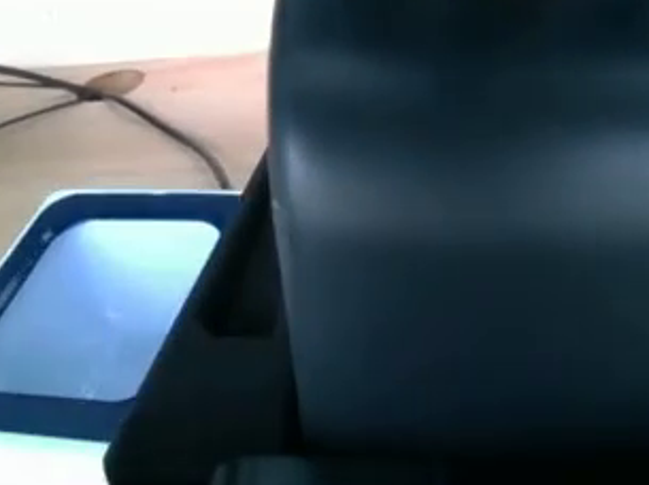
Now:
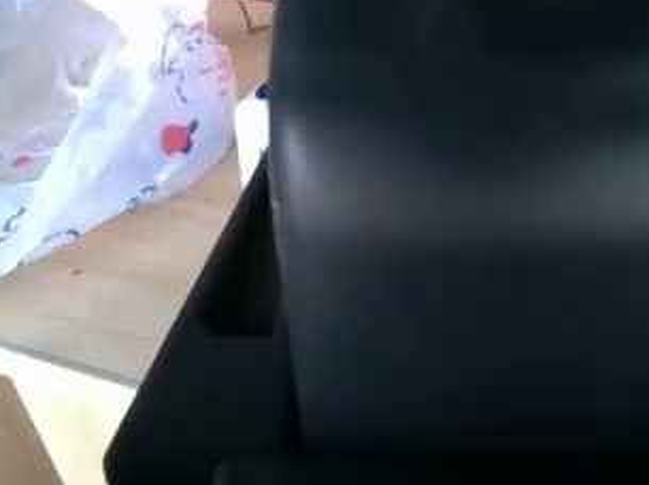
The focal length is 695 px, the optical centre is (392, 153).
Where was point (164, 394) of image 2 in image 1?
on the gripper
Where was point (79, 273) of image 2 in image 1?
out of view
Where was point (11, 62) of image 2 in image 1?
out of view
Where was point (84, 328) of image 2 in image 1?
out of view
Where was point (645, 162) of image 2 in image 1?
on the gripper
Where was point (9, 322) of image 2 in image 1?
out of view
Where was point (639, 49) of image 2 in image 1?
on the gripper
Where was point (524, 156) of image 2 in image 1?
on the gripper
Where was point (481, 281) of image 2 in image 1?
on the gripper
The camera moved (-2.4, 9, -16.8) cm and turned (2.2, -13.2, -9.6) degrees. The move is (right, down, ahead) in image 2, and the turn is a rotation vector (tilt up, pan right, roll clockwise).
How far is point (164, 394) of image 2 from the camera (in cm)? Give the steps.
Same point in image 1: it moves with the camera, so can't triangulate
Depth ≈ 7.3 cm
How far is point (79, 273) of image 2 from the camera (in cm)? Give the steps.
Same point in image 1: out of view, so can't triangulate
Depth ≈ 38.9 cm
